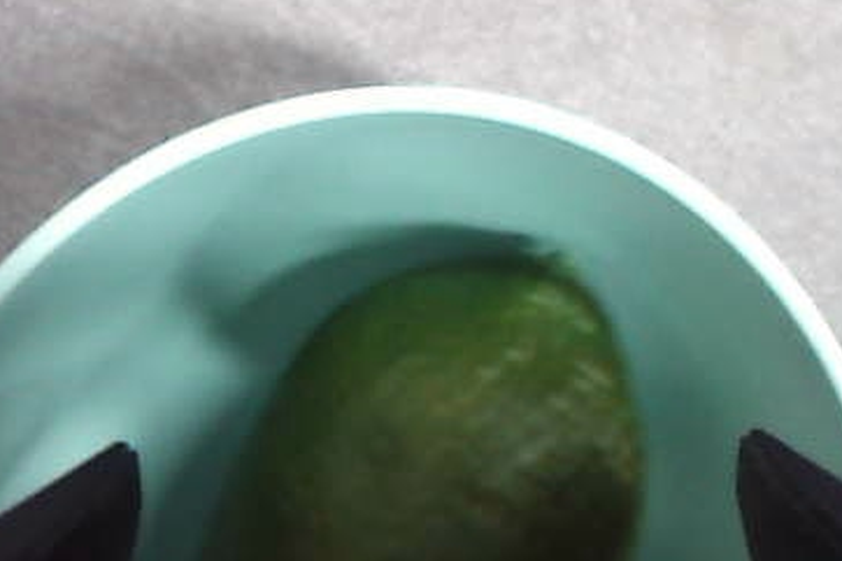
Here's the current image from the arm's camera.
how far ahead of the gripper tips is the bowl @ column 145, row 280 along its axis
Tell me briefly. Close to 1.0 inches.
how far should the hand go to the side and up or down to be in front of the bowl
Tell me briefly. Translate 1.6 inches left and 0.5 inches up.
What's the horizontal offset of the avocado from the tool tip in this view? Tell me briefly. My estimate is 0.1 inches left.
